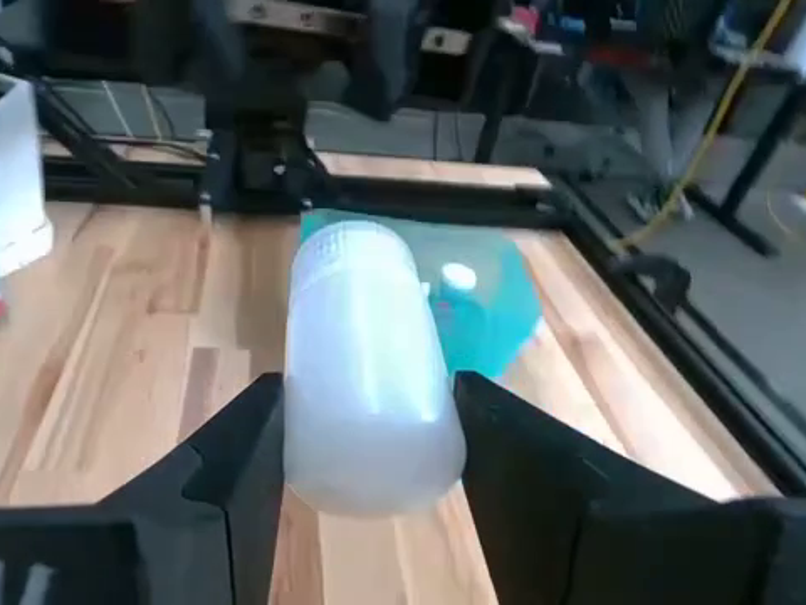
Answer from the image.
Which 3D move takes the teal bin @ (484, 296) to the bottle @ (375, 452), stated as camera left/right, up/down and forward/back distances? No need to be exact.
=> 5 in to the left, 1 in down, 13 in back
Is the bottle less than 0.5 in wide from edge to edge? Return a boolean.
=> false
